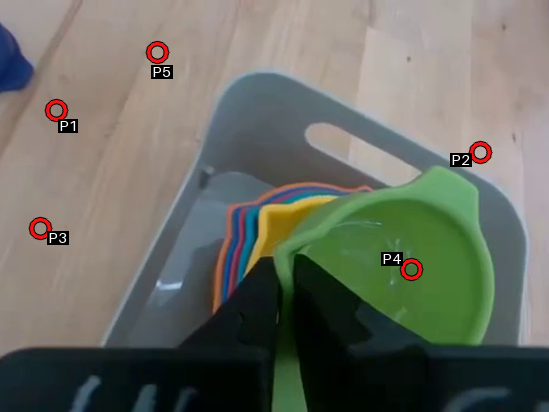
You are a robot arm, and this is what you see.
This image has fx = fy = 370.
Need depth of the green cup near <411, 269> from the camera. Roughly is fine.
approximately 12 centimetres
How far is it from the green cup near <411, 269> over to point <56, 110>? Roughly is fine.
approximately 19 centimetres
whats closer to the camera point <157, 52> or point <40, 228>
point <40, 228>
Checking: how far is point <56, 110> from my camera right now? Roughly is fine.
approximately 19 centimetres
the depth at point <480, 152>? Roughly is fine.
approximately 28 centimetres
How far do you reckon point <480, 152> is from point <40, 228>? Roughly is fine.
approximately 29 centimetres
